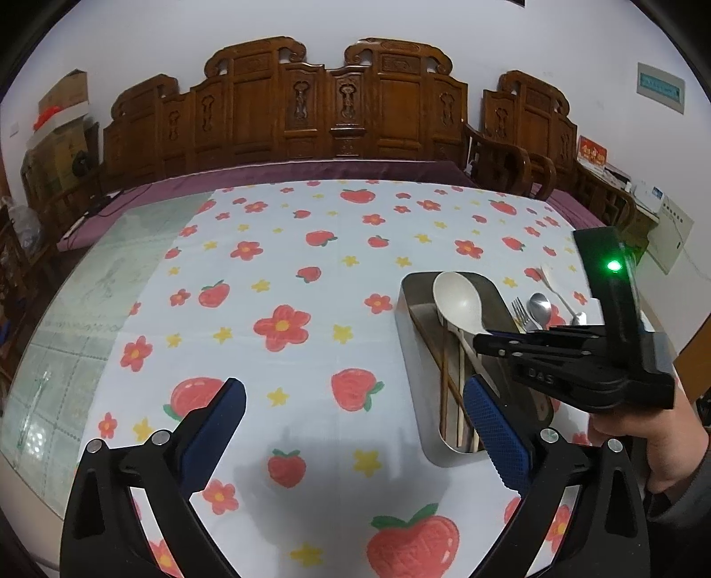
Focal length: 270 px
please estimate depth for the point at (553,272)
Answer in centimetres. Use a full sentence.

From the viewpoint of this photo, the point at (553,272) is 42.8 centimetres away.

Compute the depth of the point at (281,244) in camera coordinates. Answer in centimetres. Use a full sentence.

Relative to the camera, the point at (281,244) sits at a depth of 44.3 centimetres.

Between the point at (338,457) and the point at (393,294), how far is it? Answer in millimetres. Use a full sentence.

The 3D distance between the point at (393,294) and the point at (338,457) comes to 220 millimetres.

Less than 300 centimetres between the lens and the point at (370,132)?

Yes.

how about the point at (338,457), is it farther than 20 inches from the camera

No.

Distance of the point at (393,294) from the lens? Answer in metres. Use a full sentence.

The depth of the point at (393,294) is 0.366 metres.

